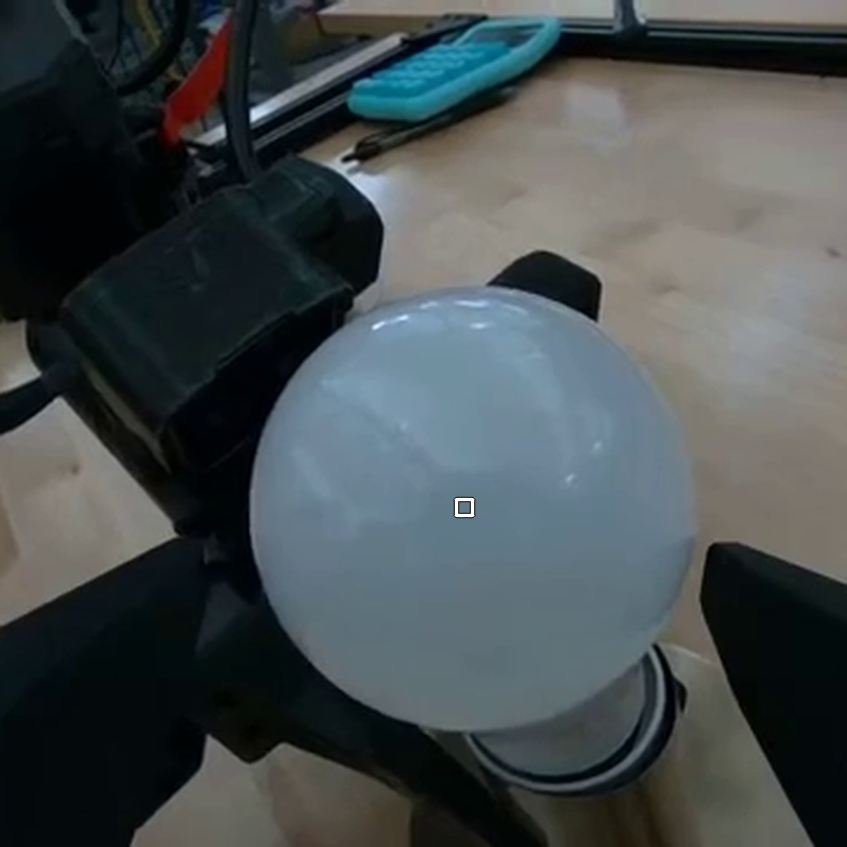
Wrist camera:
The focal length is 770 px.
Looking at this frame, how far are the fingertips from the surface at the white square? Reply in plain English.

24 mm, roughly.

